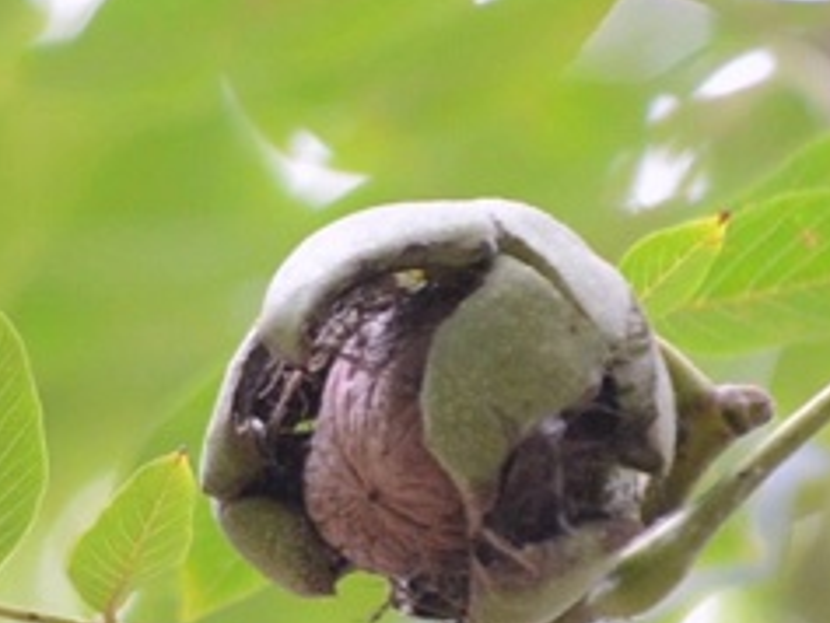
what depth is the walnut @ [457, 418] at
323 mm
